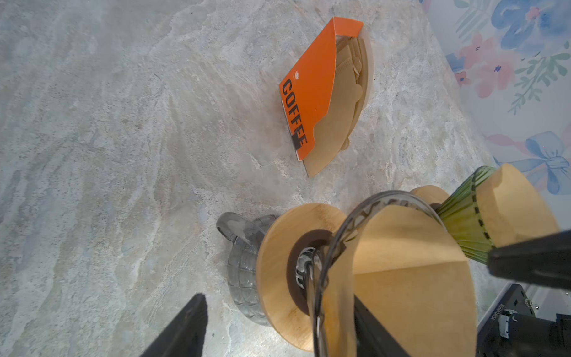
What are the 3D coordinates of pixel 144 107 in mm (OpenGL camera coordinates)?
(-165, 77, -240)

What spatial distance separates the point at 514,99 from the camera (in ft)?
1.758

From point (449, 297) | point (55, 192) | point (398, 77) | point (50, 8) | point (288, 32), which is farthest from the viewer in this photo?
point (398, 77)

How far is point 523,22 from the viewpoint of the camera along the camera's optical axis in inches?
19.48

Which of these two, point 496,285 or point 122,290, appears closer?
point 122,290

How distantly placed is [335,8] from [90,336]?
22.90 inches

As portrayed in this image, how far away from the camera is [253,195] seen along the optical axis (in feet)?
0.883

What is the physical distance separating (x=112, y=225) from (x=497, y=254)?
11.16 inches

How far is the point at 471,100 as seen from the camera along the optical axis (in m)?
0.601

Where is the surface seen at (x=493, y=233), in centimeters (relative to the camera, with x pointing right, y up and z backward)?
(16.1, -4.0, -16.9)

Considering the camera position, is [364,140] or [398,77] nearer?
[364,140]

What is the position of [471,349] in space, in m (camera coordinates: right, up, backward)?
(0.097, -0.084, -0.112)

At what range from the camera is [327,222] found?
0.177 metres

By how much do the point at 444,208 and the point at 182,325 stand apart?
25.0 centimetres

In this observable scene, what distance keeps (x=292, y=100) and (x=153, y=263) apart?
250 mm

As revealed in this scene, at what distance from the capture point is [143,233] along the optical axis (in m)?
0.211

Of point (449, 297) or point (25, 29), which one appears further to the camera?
point (25, 29)

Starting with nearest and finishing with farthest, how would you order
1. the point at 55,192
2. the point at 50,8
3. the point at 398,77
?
the point at 55,192 → the point at 50,8 → the point at 398,77

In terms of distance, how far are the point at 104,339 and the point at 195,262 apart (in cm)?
9.3

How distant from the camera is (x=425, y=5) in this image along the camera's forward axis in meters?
0.626

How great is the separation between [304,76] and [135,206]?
0.786 feet

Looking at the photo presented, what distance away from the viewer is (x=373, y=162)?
0.373 meters

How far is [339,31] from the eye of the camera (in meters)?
0.240
